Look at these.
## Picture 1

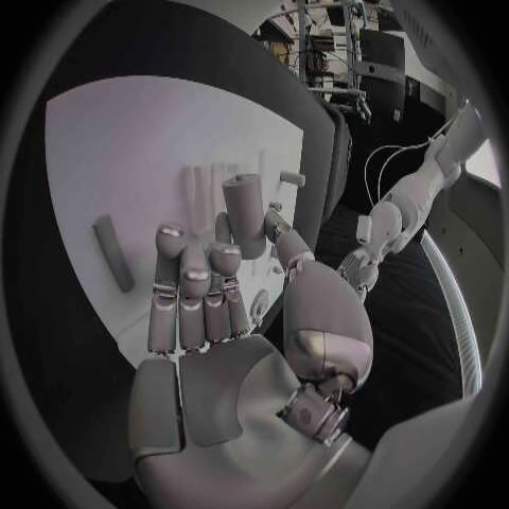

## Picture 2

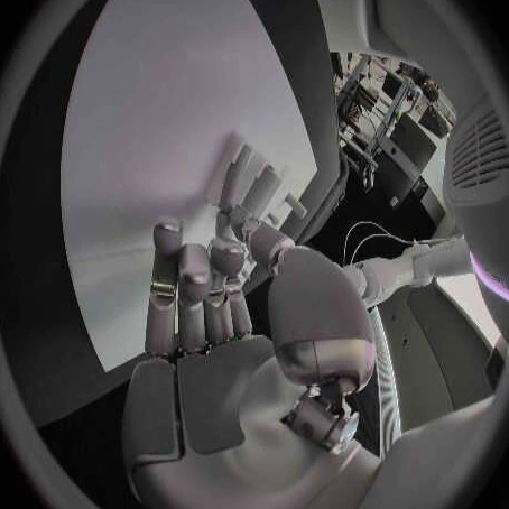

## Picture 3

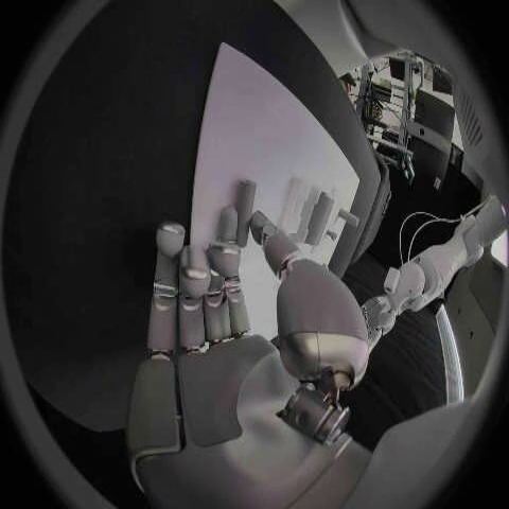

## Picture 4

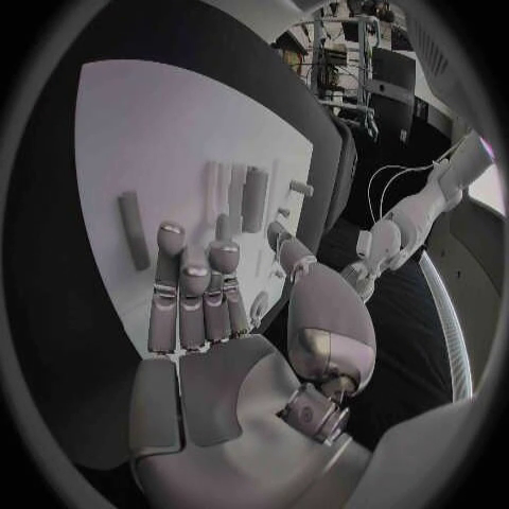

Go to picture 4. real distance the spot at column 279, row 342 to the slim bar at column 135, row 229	39.5 inches
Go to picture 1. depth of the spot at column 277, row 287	16.4 inches
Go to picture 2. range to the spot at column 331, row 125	8.9 inches
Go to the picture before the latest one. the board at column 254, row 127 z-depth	4.1 inches
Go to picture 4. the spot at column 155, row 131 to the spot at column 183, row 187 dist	1.9 inches
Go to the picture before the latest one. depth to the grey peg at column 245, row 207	4.8 inches
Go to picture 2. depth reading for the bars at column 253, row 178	5.8 inches
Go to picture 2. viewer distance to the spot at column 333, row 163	15.8 inches
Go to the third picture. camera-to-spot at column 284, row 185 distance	6.0 inches
